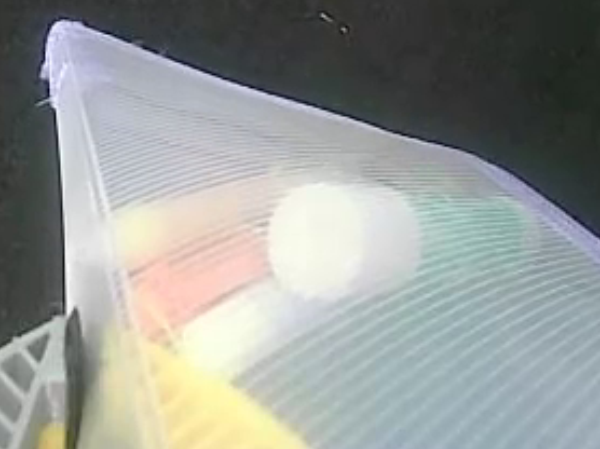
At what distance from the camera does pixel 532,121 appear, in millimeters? 295 millimeters
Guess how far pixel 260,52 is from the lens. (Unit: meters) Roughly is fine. 0.28 meters
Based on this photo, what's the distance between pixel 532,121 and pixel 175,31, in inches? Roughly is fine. 4 inches
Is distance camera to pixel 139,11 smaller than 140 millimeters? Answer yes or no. no
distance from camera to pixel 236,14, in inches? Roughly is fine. 11 inches
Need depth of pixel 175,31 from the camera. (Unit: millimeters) 269 millimeters
